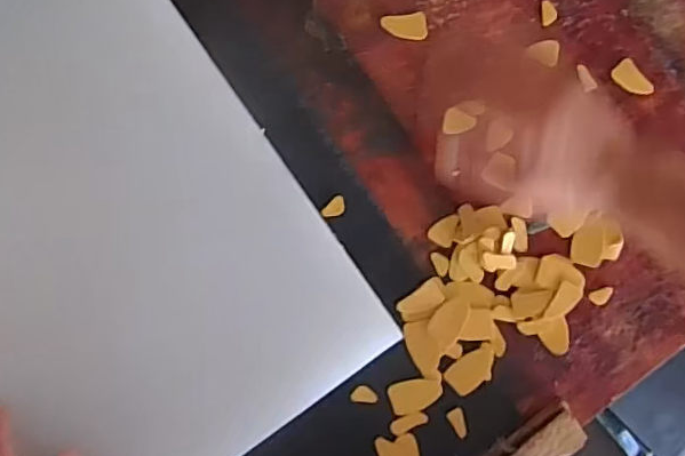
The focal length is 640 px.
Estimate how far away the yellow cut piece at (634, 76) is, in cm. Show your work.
Endpoints: (619, 62), (648, 96)
Real span ~ 3.8 cm
Span in pixels = sqrt((648 - 619)**2 + (96 - 62)**2) = 45 px
Distance from the camera = focal length * real span / span in pixels = 640 * 3.8 / 45 = 54.0 cm
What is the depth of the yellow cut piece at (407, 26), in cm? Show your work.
Endpoints: (380, 26), (427, 20)
Real span ~ 3.8 cm
Span in pixels = sqrt((427 - 380)**2 + (26 - 20)**2) = 47 px
Distance from the camera = focal length * real span / span in pixels = 640 * 3.8 / 47 = 51.7 cm
